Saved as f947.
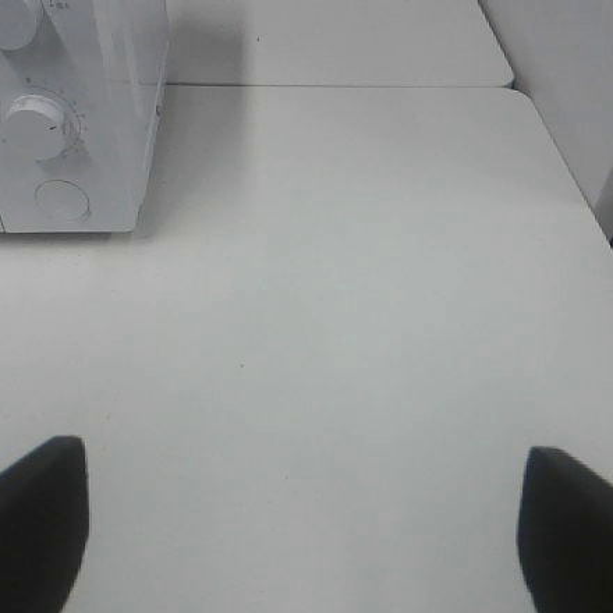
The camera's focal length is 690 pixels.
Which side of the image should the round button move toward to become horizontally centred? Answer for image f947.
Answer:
Right.
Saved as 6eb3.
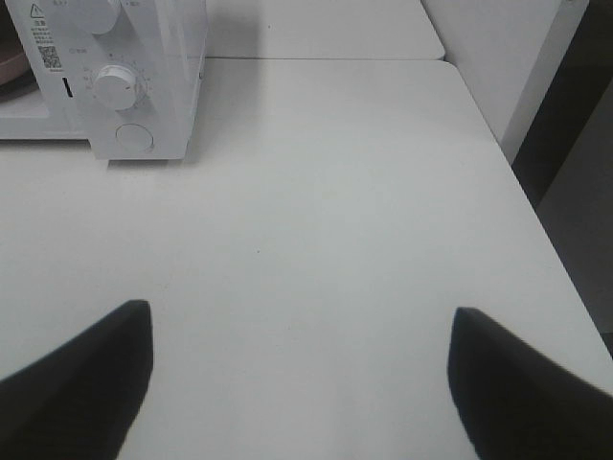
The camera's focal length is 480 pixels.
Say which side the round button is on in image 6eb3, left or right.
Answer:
Left.
